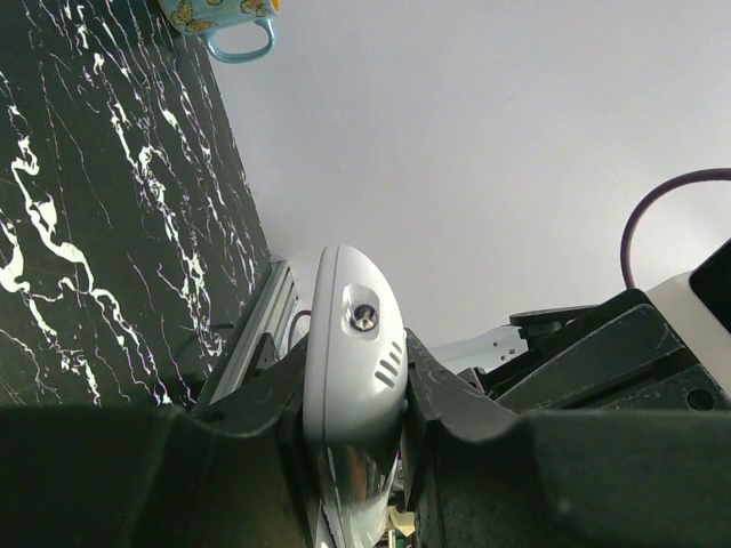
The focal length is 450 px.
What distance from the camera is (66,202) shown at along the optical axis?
285 mm

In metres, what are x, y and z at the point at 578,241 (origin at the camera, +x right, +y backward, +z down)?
(0.368, -0.772, -0.064)

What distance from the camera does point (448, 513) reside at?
0.203 ft

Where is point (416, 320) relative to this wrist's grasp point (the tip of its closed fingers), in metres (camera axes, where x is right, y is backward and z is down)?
(0.095, -0.698, 0.061)

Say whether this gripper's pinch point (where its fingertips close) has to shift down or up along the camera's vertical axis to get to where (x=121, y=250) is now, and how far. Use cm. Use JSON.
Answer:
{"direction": "up", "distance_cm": 4.0}

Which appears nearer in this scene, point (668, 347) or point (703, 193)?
point (668, 347)

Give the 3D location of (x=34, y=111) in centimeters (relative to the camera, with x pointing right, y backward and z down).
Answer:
(-20.5, -27.2, -10.3)

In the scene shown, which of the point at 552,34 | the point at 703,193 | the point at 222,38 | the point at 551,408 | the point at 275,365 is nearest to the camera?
the point at 275,365

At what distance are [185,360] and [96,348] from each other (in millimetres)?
114

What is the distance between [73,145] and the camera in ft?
0.984

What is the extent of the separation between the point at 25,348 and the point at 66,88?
183 millimetres

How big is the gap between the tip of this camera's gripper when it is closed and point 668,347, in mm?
117

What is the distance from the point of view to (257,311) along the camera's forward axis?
62.8 centimetres

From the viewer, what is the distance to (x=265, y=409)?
78 mm

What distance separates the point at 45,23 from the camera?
0.294 metres

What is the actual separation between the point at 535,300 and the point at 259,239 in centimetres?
50.9

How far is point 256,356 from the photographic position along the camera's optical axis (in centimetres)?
54.8

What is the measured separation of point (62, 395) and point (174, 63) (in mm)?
373

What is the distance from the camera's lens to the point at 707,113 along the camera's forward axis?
26.48 inches

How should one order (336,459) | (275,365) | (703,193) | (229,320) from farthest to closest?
(703,193) > (229,320) > (275,365) > (336,459)

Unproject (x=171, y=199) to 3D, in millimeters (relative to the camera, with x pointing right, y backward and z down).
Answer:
(-186, -422, -75)

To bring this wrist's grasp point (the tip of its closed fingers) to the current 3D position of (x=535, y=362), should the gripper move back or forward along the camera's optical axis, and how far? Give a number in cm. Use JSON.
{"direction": "forward", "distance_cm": 5.6}

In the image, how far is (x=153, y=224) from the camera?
0.383 meters

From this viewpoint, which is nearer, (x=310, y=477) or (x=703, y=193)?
(x=310, y=477)

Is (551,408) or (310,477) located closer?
(310,477)

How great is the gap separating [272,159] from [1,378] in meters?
0.548

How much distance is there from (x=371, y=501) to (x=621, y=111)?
762 millimetres
